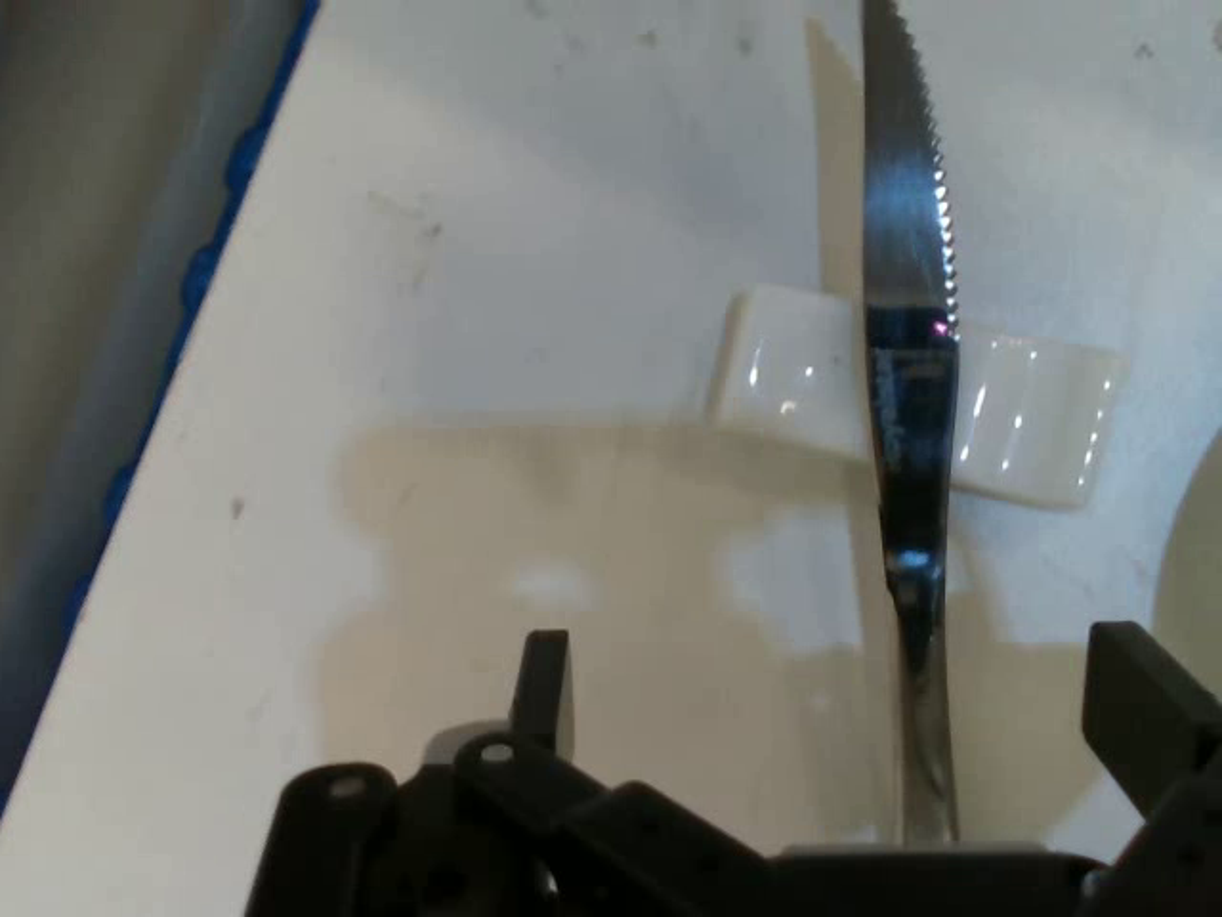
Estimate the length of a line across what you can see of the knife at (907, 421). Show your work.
Actual size ≈ 1.6 cm
Endpoints: (870, 423), (953, 419)
Apparent size = sqrt((953 - 870)^2 + (423 - 419)^2) = 83 px
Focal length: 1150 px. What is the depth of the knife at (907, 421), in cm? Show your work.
Distance = focal length * actual size / apparent size = 1150 * 1.6 / 83 = 22.2 cm
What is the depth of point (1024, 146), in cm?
24.3
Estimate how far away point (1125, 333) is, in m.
0.239
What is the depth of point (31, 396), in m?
0.575
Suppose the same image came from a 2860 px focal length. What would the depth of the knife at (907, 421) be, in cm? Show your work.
Distance = focal length * actual size / apparent size = 2860 * 1.6 / 83 = 55.1 cm
